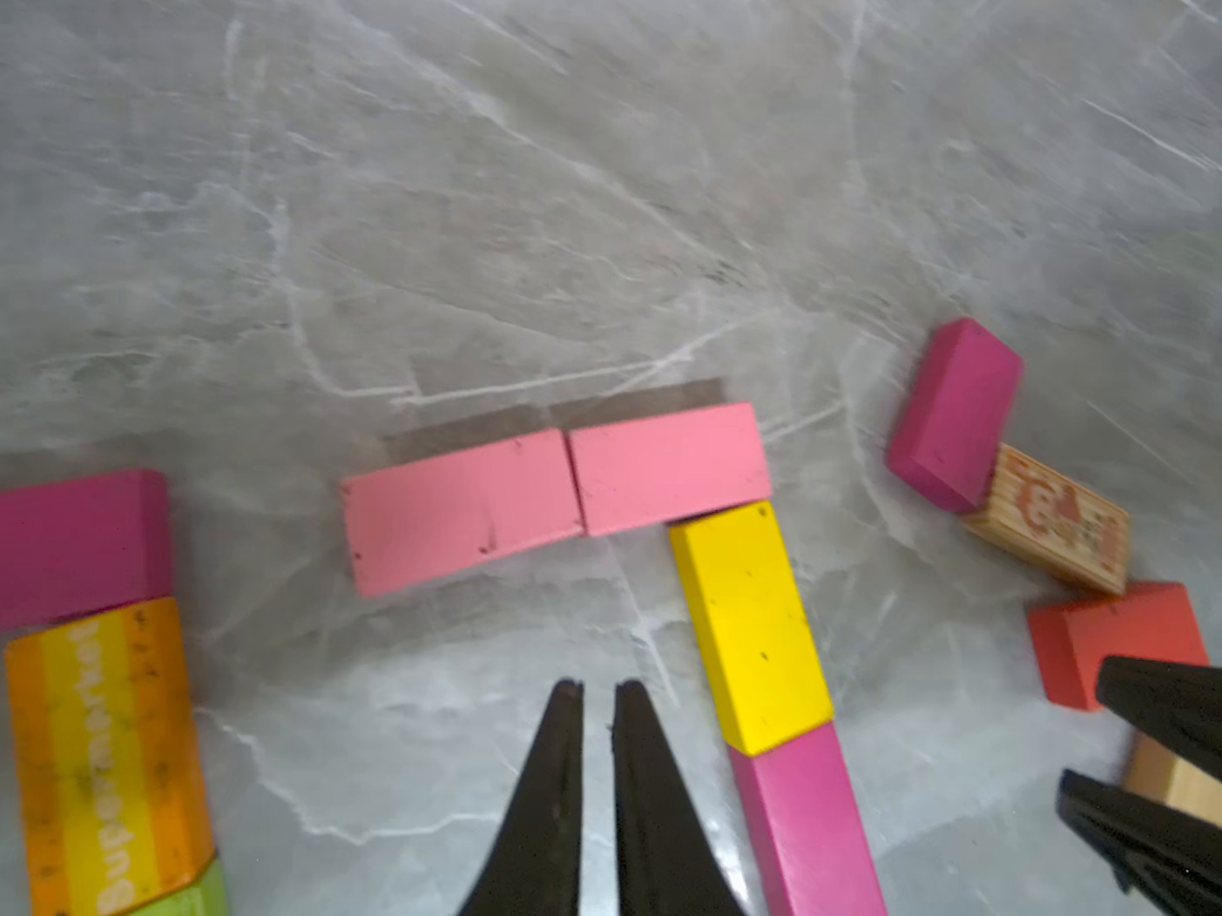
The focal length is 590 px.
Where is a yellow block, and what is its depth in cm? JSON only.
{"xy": [730, 548], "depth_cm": 17.3}
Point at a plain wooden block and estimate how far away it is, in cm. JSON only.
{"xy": [1043, 518], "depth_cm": 20.5}
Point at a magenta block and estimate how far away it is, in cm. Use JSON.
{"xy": [811, 848], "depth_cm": 16.0}
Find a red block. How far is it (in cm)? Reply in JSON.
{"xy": [1142, 623], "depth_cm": 20.5}
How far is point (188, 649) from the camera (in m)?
0.147
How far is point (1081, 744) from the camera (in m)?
0.206
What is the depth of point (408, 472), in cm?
15.5
